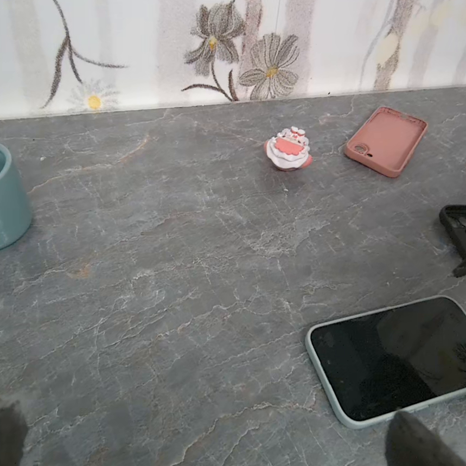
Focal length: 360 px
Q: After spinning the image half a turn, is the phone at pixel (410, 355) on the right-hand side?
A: no
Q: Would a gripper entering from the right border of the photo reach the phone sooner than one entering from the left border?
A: yes
